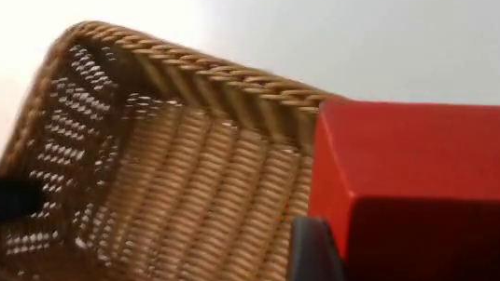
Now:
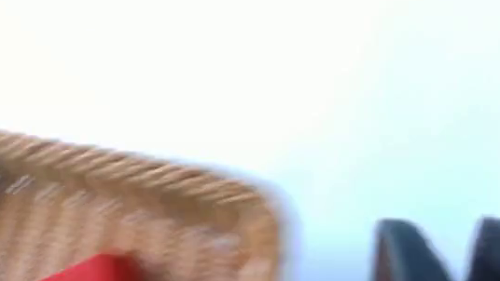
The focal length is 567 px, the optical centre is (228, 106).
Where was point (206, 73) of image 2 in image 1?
[370, 20]
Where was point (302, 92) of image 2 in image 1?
[478, 56]
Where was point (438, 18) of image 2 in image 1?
out of view
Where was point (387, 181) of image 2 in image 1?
out of view
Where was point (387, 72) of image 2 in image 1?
out of view
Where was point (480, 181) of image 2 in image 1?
out of view
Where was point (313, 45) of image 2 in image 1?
out of view
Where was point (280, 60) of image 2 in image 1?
[457, 18]
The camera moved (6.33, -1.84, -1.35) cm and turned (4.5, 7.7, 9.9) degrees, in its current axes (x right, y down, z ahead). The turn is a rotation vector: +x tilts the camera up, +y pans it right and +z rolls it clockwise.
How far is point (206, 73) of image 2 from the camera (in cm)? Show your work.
Same point in image 1: (370, 20)
Lens distortion: small
Without the rotation = (370, 20) rotated by (-4.5, -7.7, -9.9) degrees = (278, 50)
Disparity in x = 278 - 206 = 72 px
Pixels from centre = 278 - 228 = 50 px
Depth = (focal length · move right - pixels from centre · move ahead) / disparity = (567 · 6.33 - 50 · (-1.35)) / 72 = (3589.11 - (-67.5)) / 72 = 3656.61 / 72 = 50.8 cm
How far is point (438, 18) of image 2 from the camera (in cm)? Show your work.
Same point in image 1: out of view, so can't triangulate
Depth by eye ≈ 46.5 cm
